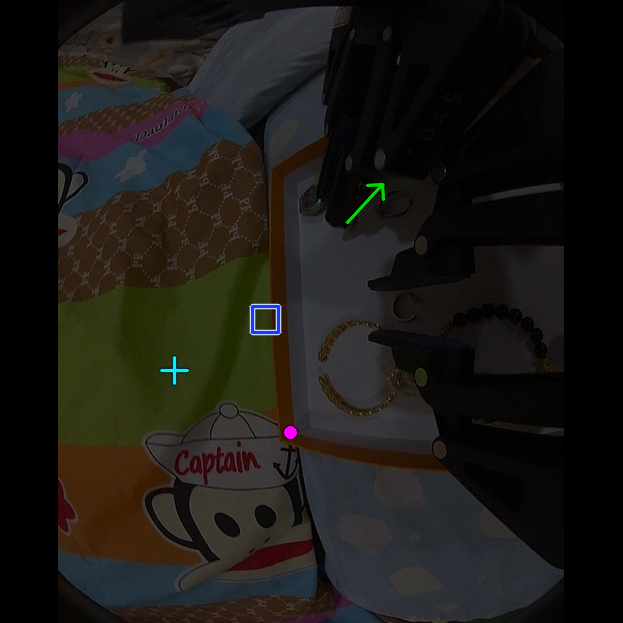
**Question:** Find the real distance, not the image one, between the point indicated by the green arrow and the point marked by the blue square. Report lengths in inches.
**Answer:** 6.0 inches.

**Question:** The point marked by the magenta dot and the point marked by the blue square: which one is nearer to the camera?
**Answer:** The point marked by the magenta dot.

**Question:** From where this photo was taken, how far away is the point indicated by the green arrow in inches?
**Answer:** 5.7 inches.

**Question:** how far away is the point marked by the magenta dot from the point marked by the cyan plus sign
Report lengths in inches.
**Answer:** 4.6 inches.

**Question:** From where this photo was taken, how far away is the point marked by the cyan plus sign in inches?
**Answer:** 7.3 inches.

